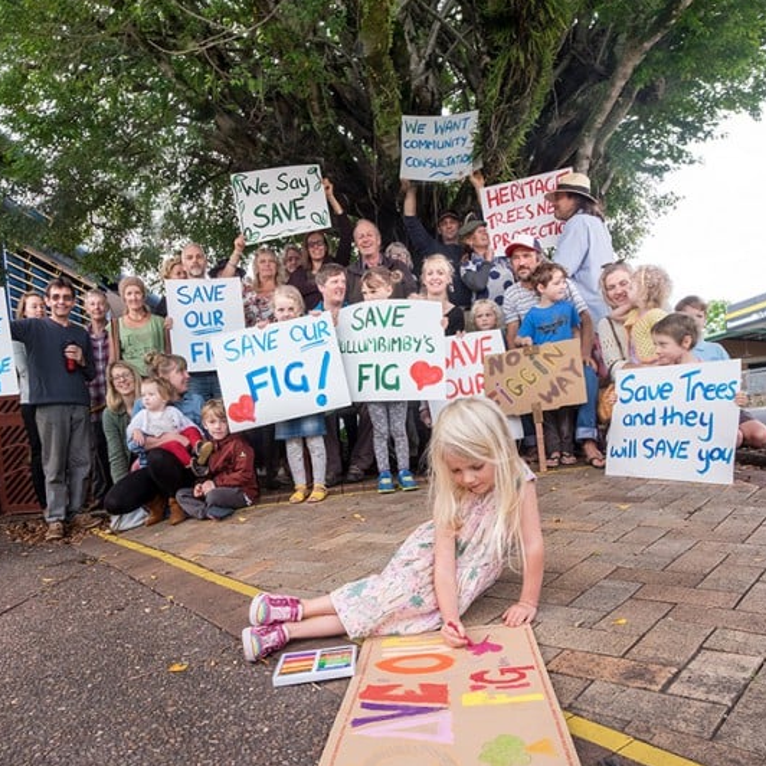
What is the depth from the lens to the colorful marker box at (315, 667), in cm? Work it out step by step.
Edge pixels: (273, 671), (357, 659)
Actual size across the line of sight ~ 29.4 cm
Size in pixels = sqrt((357 - 273)**2 + (671 - 659)**2) = 85 px
Focal length ~ 680 px
Depth = focal length * actual size / size in pixels = 680 * 29.4 / 85 = 235.2 cm
